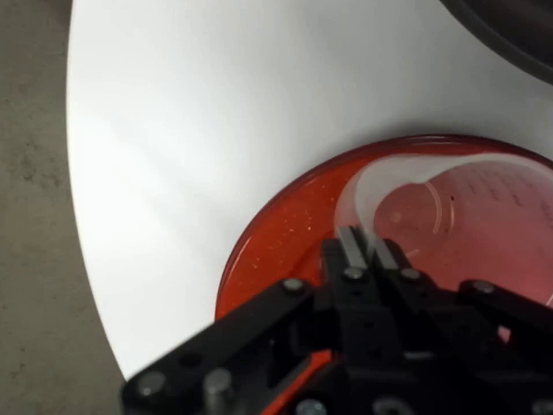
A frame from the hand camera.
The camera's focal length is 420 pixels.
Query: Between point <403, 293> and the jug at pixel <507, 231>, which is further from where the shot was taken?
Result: The jug at pixel <507, 231> is further.
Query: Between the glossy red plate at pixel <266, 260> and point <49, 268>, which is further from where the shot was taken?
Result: Point <49, 268> is further.
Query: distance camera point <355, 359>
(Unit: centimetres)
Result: Looks like 8.8 cm.
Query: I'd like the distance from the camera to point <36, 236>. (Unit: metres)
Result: Roughly 1.176 m.
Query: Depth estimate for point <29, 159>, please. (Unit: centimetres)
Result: 110.7 cm from the camera.
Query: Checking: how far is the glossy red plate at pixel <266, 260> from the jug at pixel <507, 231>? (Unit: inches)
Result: Straight line: 5.2 in.
